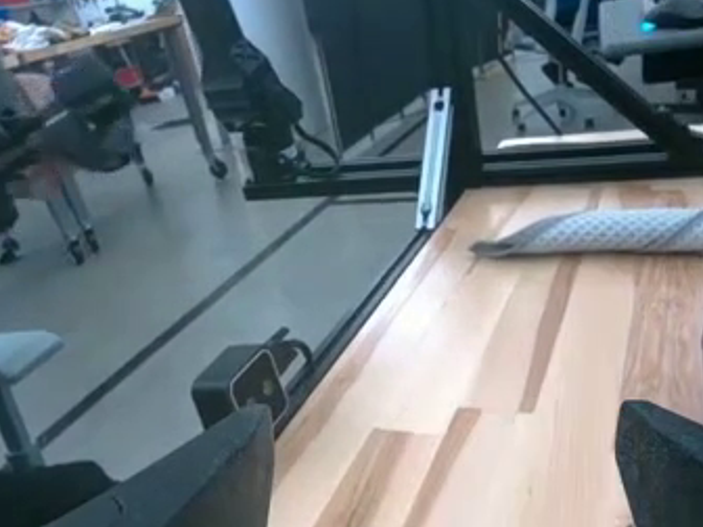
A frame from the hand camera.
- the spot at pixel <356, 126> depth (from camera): 395 cm
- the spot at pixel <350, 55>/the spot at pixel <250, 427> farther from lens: the spot at pixel <350, 55>
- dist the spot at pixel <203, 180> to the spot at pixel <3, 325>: 176 cm
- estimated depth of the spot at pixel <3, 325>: 295 cm
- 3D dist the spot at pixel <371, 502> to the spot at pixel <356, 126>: 374 cm
